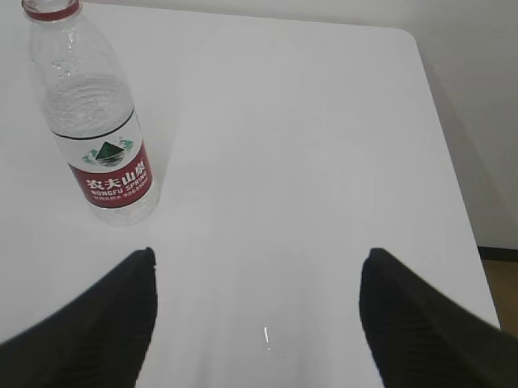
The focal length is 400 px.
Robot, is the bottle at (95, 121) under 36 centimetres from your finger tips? Yep.
